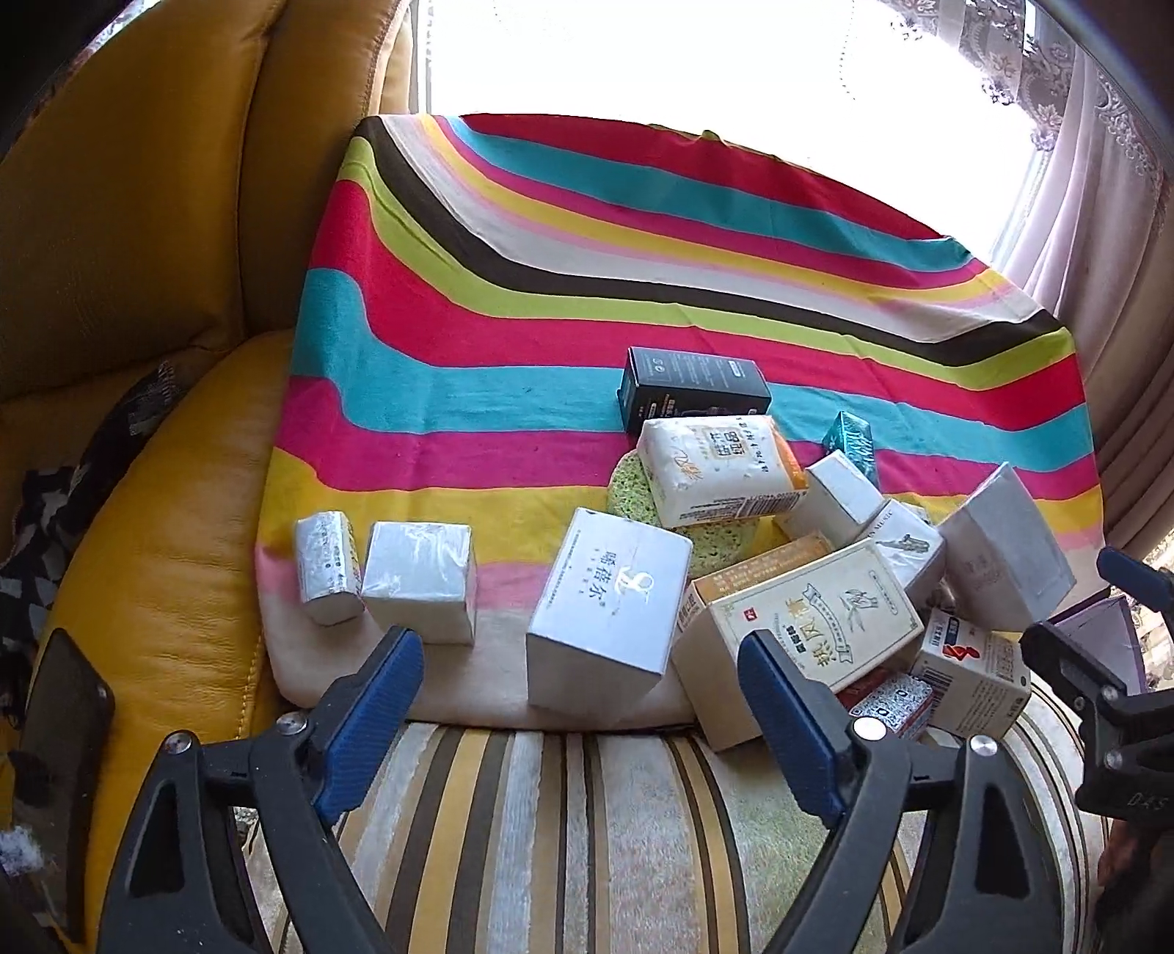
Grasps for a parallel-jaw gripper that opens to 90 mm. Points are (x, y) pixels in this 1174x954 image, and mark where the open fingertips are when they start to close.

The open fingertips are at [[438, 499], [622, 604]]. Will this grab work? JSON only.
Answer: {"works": false, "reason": "finger_hits_object"}

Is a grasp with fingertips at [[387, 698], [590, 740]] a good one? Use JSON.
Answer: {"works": false, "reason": "finger_hits_object"}

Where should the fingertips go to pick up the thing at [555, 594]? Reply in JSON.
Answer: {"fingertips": [[515, 600], [688, 651]]}

